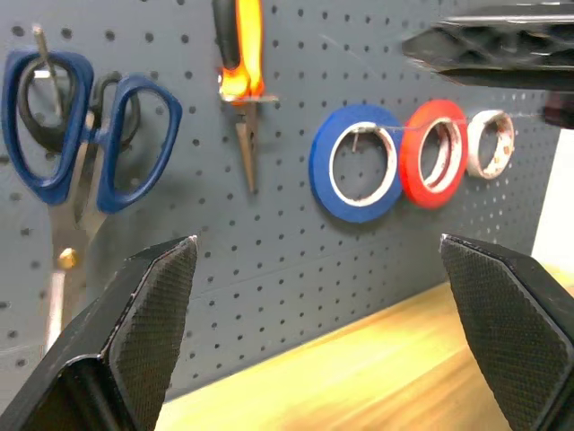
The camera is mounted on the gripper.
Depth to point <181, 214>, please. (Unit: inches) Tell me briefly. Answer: Measured from the camera, point <181, 214> is 11.3 inches away.
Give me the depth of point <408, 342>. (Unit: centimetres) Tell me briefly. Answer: From the viewpoint of this photo, point <408, 342> is 39.2 centimetres away.
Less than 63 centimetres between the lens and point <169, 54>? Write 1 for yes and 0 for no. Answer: 1
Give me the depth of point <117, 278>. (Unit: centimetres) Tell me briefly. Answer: The range from the camera to point <117, 278> is 7.3 centimetres.
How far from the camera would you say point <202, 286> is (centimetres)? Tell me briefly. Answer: In camera coordinates, point <202, 286> has a depth of 32.2 centimetres.
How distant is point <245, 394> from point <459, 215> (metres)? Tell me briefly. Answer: The vector from point <459, 215> to point <245, 394> has a length of 0.368 metres.
